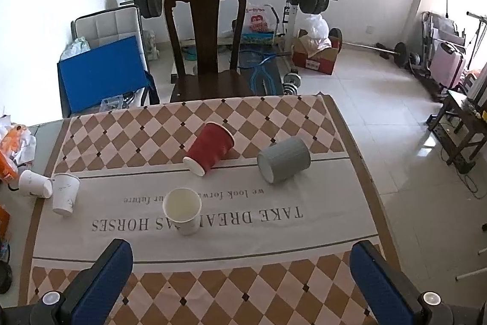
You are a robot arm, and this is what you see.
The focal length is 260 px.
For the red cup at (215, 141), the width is 7.5 centimeters.
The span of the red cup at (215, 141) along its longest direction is 12.7 centimeters.
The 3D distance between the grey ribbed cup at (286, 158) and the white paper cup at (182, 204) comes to 24.4 centimeters.
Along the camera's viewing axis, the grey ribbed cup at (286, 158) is 57.3 centimeters out.
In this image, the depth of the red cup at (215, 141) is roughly 60.2 centimeters.
